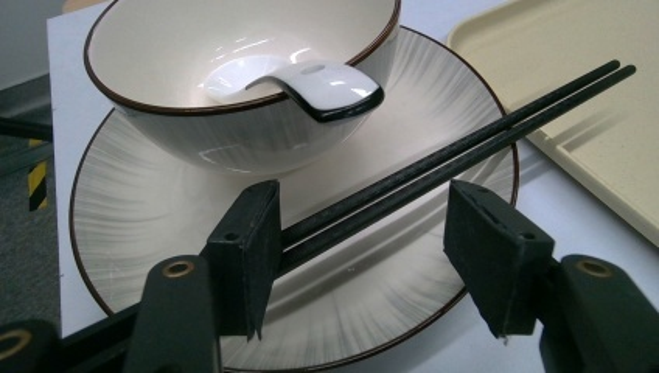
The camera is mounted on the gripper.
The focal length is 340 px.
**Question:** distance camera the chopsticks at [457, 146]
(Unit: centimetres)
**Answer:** 11.0 cm

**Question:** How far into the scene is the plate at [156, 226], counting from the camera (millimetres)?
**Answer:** 148 mm

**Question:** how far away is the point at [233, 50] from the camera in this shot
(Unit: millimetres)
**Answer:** 166 mm

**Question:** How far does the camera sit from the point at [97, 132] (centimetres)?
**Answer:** 15.4 cm

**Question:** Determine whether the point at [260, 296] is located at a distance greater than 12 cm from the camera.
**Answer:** no

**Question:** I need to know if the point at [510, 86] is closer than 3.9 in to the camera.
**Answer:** no

